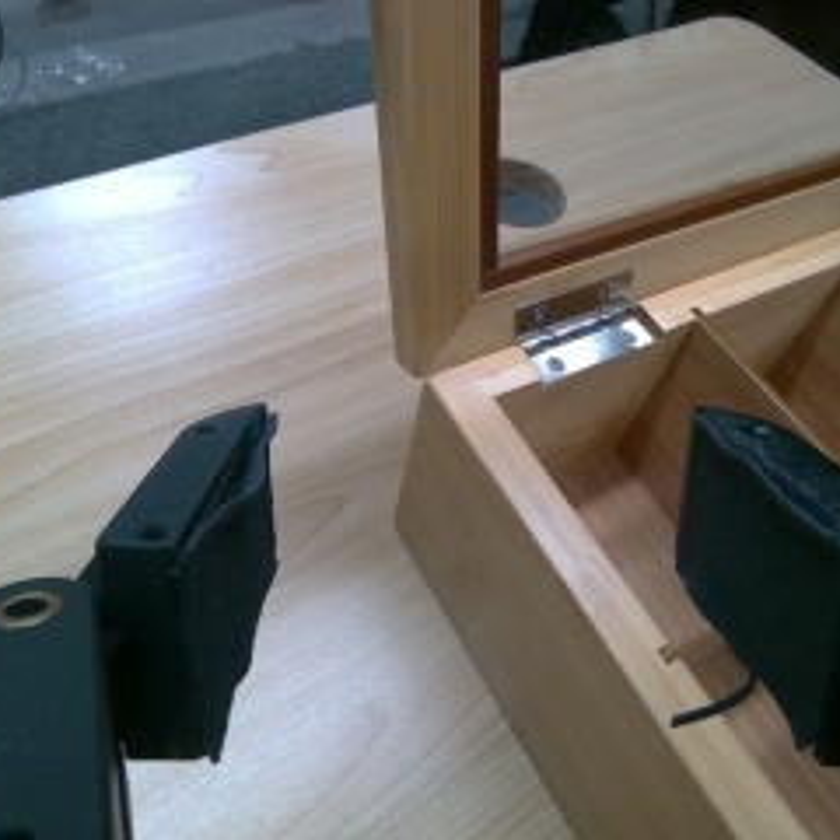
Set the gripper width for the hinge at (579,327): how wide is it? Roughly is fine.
19 millimetres
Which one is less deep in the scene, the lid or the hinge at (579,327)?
The hinge
